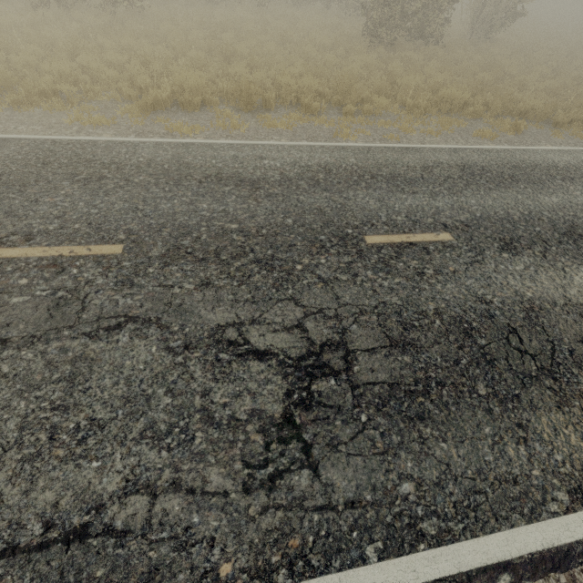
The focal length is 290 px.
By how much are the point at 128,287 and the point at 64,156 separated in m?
3.81

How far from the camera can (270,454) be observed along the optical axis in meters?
2.58

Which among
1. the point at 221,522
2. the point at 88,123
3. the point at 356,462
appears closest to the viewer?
the point at 221,522

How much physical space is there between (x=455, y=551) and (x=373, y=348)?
1783 mm

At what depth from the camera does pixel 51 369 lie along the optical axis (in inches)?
112

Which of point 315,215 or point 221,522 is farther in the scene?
point 315,215

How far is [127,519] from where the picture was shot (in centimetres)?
222

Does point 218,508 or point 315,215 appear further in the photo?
point 315,215

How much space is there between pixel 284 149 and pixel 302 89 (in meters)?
3.88

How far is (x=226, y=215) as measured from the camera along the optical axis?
4.61 meters

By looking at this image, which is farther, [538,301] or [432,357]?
[538,301]

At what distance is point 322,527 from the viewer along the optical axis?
2318 mm

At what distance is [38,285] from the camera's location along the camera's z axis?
3.42 metres

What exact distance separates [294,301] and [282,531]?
7.25 feet

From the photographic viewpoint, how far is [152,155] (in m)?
5.73

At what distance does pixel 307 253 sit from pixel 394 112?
771 cm

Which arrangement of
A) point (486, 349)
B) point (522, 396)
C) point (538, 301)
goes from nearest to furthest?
1. point (522, 396)
2. point (486, 349)
3. point (538, 301)

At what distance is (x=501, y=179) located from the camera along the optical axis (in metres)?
6.37

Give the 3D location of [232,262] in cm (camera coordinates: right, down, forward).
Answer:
(-80, -39, 395)

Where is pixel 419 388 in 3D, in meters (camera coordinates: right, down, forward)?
(1.36, 1.03, 3.10)

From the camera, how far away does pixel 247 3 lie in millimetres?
19344

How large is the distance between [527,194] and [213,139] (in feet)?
22.7
